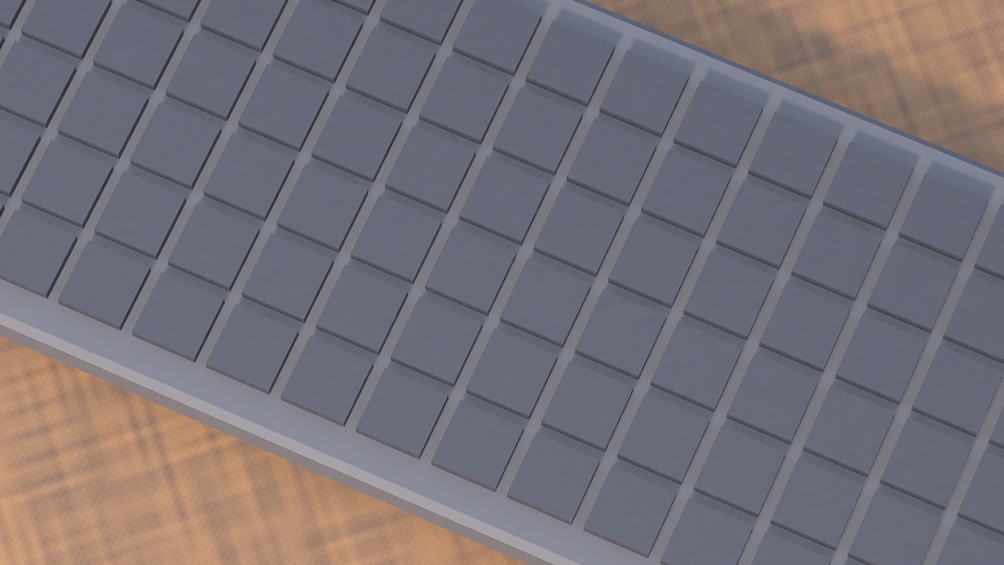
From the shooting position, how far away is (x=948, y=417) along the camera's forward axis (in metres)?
0.919

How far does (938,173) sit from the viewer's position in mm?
942

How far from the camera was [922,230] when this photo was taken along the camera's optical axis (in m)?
0.934

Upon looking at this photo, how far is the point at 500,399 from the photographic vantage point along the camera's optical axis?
921mm

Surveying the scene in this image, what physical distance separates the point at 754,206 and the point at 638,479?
0.071 m

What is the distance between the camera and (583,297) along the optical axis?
3.049 feet

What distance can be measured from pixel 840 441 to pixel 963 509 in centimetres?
3.2

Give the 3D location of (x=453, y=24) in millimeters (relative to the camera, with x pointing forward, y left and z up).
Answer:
(955, 11, 61)

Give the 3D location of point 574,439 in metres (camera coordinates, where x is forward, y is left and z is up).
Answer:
(0.921, -0.017, -0.036)

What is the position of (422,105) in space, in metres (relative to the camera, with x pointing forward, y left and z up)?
(0.948, 0.019, 0.042)

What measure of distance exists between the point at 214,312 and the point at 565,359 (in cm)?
8.2

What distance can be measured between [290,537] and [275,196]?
0.080 metres

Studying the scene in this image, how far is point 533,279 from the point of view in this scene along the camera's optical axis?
93.1 cm

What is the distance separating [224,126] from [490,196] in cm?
6.6

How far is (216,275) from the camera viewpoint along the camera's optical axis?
93.2 centimetres

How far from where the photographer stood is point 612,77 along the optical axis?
950 millimetres

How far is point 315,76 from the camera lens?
95.1cm

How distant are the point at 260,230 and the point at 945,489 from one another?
17.0cm
